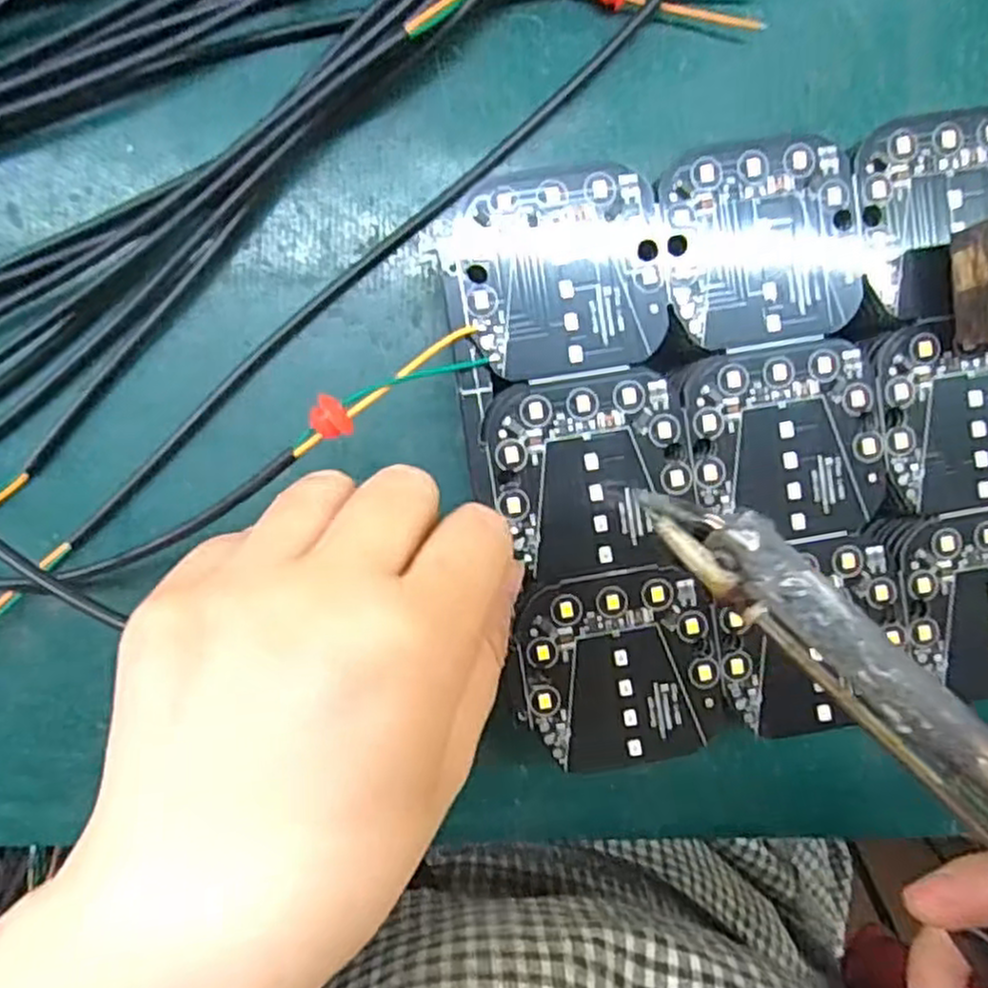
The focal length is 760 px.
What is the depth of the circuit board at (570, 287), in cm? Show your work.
Edges: (450, 273), (662, 273)
Actual span ~ 5.6 cm
Span in the image = 662 - 450 = 212 px
Depth = focal length * actual span / span in the image = 760 * 5.6 / 212 = 20.1 cm
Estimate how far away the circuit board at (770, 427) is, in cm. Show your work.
Edges: (688, 436), (880, 436)
Actual span ~ 5.2 cm
Span in the image = 880 - 688 = 192 px
Depth = focal length * actual span / span in the image = 760 * 5.2 / 192 = 20.6 cm
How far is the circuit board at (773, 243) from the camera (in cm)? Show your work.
Edges: (762, 139), (762, 346)
Actual span ~ 5.5 cm
Span in the image = 346 - 139 = 207 px
Depth = focal length * actual span / span in the image = 760 * 5.5 / 207 = 20.2 cm
